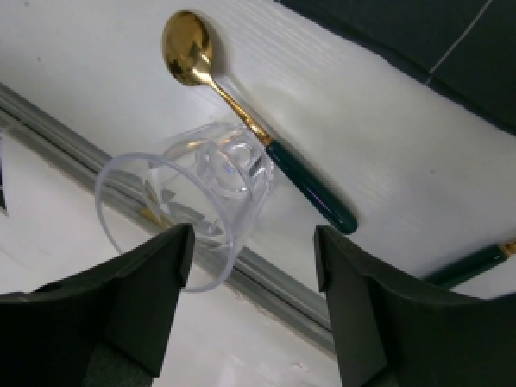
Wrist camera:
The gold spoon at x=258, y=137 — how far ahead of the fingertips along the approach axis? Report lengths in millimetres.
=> 79 millimetres
